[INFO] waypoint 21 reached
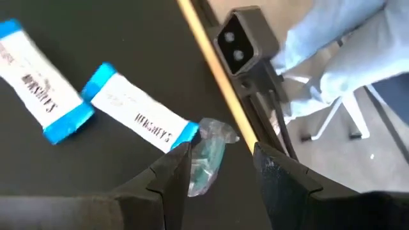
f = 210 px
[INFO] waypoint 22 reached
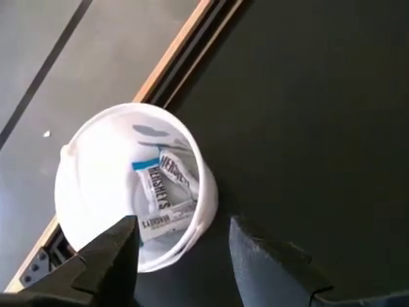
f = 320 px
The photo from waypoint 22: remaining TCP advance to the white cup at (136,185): 25.5 cm.
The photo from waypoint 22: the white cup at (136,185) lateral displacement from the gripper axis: Left 3.9 cm.
